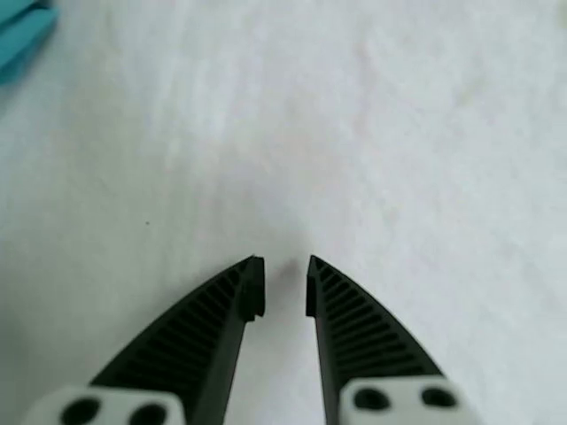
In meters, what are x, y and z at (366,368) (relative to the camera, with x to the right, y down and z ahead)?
(0.017, 0.033, 0.084)

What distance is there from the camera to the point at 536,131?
0.401 feet

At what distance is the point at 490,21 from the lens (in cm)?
12.1

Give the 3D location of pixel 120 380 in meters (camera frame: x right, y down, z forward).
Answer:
(-0.032, 0.033, 0.079)

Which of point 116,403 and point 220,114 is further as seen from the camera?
point 220,114

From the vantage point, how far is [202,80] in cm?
13.0

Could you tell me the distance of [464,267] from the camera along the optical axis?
0.127m

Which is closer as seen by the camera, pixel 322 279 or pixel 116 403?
pixel 116 403

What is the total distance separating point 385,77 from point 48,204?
11.9cm

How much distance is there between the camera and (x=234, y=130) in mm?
130

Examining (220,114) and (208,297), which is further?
(220,114)

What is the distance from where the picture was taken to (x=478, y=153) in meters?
0.124

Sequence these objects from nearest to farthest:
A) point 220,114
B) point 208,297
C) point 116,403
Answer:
point 116,403 < point 208,297 < point 220,114

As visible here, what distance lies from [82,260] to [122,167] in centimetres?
3.5

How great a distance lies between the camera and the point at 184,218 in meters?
0.133

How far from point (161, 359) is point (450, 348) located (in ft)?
0.301

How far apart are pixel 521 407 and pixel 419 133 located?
0.094 meters

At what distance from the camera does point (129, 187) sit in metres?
0.134

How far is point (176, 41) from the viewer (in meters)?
0.129

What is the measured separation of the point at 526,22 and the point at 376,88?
4.8cm

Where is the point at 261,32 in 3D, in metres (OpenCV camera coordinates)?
(-0.007, -0.057, 0.127)

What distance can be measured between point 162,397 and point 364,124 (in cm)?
9.5

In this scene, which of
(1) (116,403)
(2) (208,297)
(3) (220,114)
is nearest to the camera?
(1) (116,403)
